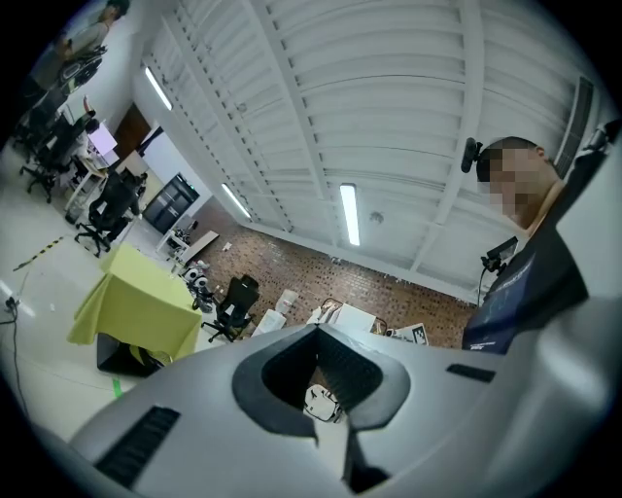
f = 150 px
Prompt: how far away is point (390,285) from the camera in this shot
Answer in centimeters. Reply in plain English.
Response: The distance between the lens and point (390,285) is 251.3cm.

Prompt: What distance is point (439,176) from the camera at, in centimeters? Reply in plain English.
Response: The range from the camera to point (439,176) is 124.6cm.

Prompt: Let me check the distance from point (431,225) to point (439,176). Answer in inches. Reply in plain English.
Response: The 3D distance between point (431,225) and point (439,176) comes to 25.6in.

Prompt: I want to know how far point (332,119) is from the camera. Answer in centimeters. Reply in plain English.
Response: The camera sees point (332,119) at a depth of 133.9cm.

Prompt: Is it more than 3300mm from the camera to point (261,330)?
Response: No.

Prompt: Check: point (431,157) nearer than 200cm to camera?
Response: Yes.

